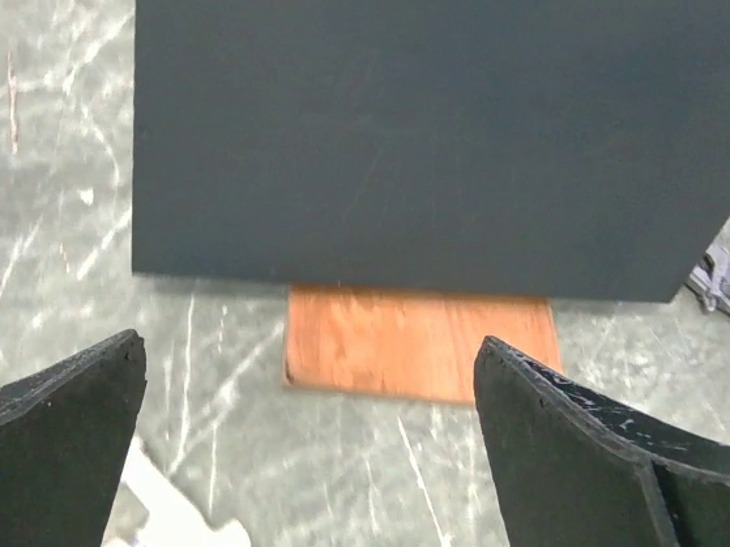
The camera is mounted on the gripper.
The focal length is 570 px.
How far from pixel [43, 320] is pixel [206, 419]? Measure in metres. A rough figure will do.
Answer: 0.13 m.
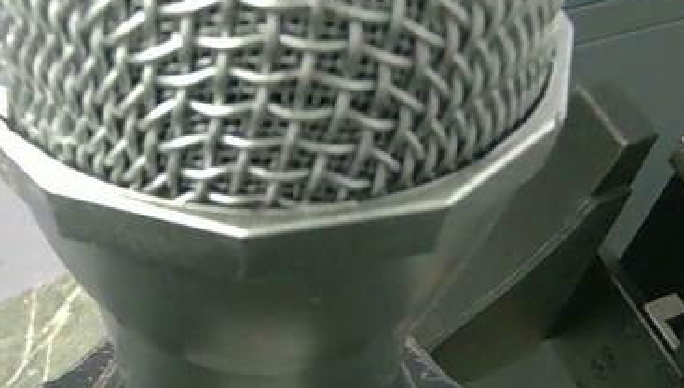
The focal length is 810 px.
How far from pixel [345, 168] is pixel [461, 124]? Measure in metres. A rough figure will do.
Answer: 0.01 m.
